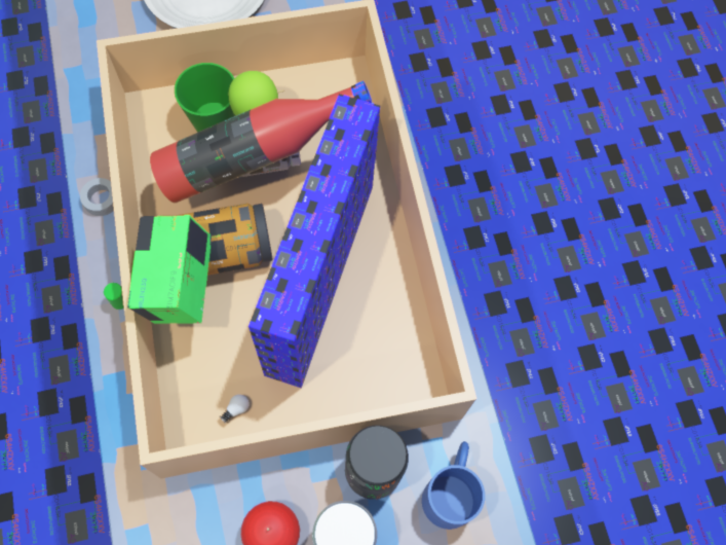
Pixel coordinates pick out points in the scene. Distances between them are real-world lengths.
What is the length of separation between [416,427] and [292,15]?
1.985 ft

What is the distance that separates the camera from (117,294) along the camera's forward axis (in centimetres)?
110.0

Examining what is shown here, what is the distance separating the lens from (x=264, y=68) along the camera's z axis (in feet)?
4.191

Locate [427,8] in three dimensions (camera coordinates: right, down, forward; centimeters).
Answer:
(18.0, -73.4, 229.2)

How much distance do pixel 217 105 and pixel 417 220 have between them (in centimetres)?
38.1

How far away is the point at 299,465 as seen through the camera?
106.7 cm

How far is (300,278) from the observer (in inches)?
36.36

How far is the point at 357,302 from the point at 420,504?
282 mm

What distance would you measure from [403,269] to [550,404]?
0.870 metres

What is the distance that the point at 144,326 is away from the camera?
42.00 inches

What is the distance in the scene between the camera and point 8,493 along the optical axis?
1782mm

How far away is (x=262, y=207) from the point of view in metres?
1.112

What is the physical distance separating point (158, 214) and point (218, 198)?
0.088 m

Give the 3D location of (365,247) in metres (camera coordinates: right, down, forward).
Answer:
(0.003, -0.036, 1.180)

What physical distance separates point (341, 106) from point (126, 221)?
1.056 ft

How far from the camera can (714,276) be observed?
202.2 centimetres

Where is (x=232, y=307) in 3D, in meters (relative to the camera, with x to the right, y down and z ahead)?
(-0.181, 0.049, 1.140)

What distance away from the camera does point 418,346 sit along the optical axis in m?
1.128
